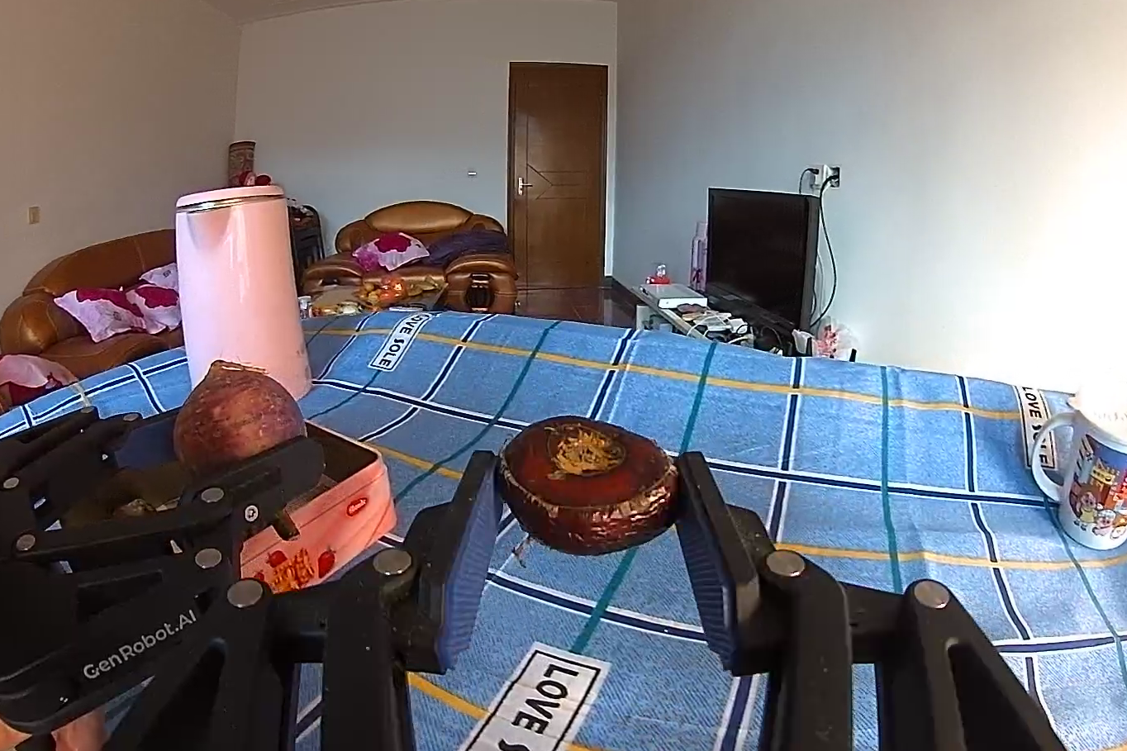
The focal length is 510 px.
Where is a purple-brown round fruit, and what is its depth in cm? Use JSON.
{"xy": [240, 411], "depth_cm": 13.2}
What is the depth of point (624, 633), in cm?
20.9
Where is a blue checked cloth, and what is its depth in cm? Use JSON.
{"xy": [896, 478], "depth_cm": 30.9}
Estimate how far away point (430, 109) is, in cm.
388.9
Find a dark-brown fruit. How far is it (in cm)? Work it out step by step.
Pixel: (584, 486)
Edge pixels: (504, 485), (677, 485)
Apparent size = 677 - 504 = 173 px
Actual size ≈ 3.7 cm
Depth = focal length * actual size / apparent size = 510 * 3.7 / 173 = 10.9 cm
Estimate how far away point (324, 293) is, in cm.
251.4
